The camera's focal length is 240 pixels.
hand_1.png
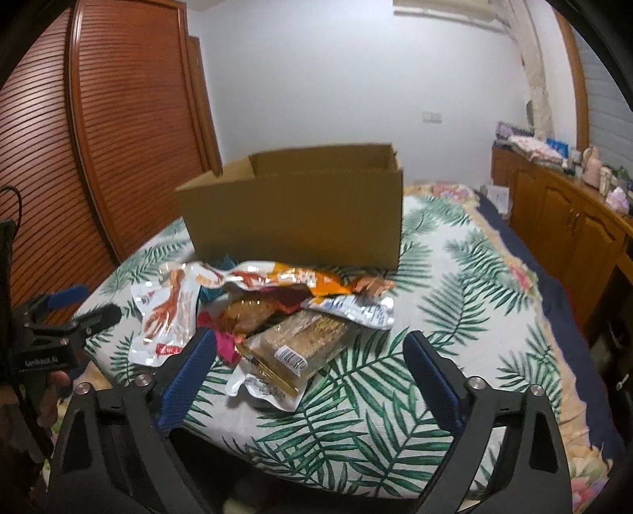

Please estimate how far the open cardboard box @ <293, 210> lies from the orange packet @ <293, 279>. roughly 8.1 cm
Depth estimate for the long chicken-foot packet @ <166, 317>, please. roughly 23.3 cm
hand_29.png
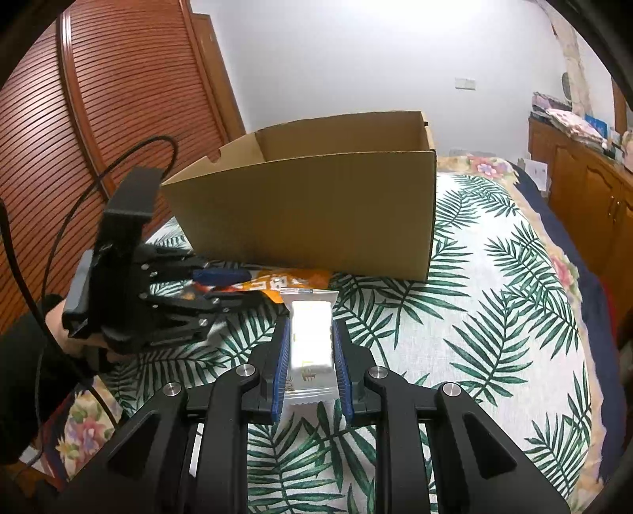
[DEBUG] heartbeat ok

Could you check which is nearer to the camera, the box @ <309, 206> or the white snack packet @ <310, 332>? the white snack packet
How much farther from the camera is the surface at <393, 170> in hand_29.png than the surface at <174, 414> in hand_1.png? 8.7 cm
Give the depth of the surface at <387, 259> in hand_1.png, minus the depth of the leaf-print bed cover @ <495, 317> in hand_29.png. 12.2 cm
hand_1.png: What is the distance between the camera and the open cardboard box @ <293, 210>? roughly 27.4 cm
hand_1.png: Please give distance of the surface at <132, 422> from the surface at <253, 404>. roughly 13.8 cm
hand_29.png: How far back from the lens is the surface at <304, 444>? roughly 12.8 cm
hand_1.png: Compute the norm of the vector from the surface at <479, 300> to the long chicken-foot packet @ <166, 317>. roughly 34.9 cm
